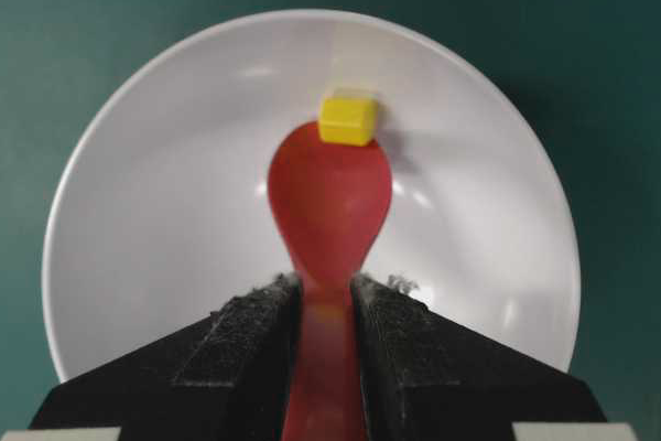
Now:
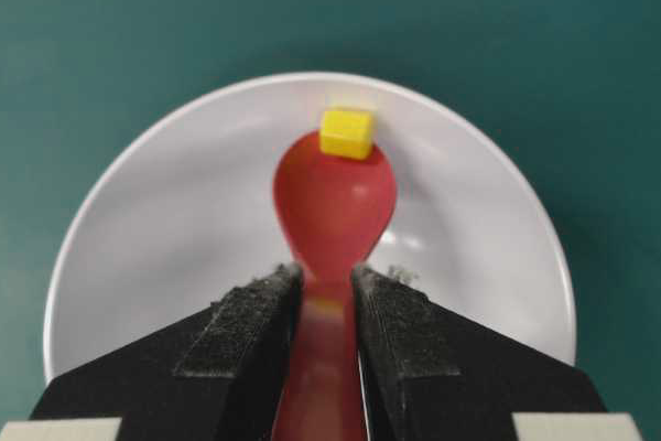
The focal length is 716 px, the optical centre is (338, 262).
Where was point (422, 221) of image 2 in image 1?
[435, 156]
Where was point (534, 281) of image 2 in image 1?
[542, 257]
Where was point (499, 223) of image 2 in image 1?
[512, 185]
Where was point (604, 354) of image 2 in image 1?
[620, 287]
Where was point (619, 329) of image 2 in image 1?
[640, 261]
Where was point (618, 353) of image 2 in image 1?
[635, 286]
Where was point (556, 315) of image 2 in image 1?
[559, 301]
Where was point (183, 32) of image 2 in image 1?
out of view
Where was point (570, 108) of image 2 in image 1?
[619, 5]
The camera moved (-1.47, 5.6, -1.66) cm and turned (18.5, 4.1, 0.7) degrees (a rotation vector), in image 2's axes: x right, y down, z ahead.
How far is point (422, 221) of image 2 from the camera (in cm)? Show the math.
Match in image 1: (435, 156)
Lens distortion: small
With the camera's turn undone = (435, 156) rotated by (-18.5, -4.1, -0.7) degrees = (383, 388)
Disparity in y = 388 - 221 = 167 px
Pixels from centre = 388 - 262 = 126 px
Depth = (focal length · move down - pixels from centre · move ahead) / disparity = (716 · 5.6 - 126 · (-1.66)) / 167 = (4009.6 - (-209.16)) / 167 = 4218.76 / 167 = 25.3 cm
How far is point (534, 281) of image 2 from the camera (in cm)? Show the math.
Match in image 1: (542, 257)
Lens distortion: small
With the camera's turn undone = (542, 257) rotated by (-18.5, -4.1, -0.7) degrees = (497, 492)
Disparity in y = 492 - 281 = 211 px
Pixels from centre = 492 - 262 = 230 px
Depth = (focal length · move down - pixels from centre · move ahead) / disparity = (716 · 5.6 - 230 · (-1.66)) / 211 = (4009.6 - (-381.8)) / 211 = 4391.4 / 211 = 20.8 cm
